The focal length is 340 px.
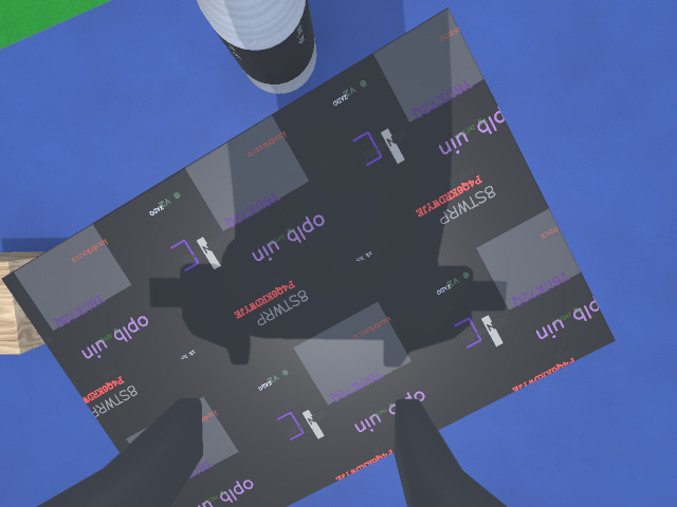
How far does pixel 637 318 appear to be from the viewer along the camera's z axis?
0.218 metres

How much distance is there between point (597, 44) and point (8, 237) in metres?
0.382

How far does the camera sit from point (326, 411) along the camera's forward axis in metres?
0.126

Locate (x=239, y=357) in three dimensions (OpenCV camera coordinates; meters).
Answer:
(-0.036, 0.038, 0.125)

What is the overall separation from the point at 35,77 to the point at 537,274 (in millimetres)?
294

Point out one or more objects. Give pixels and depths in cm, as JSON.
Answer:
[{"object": "bottle", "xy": [267, 39], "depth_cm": 14.4}, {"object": "box", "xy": [322, 279], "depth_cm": 12.1}]

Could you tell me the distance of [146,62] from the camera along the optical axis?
0.206 meters

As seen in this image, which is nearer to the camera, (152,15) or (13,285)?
(13,285)

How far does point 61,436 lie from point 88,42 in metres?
0.259

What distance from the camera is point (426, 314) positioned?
0.398 ft

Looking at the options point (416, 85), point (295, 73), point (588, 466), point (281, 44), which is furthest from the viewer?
point (588, 466)

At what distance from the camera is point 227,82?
0.207 meters

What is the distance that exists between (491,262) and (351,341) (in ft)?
0.185

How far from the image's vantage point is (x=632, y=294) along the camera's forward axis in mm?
216

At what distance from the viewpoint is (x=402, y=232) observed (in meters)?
0.118

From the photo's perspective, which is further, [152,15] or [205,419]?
[152,15]

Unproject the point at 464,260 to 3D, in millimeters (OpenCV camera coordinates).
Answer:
(44, 2, 119)

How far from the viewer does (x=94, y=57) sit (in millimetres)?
207
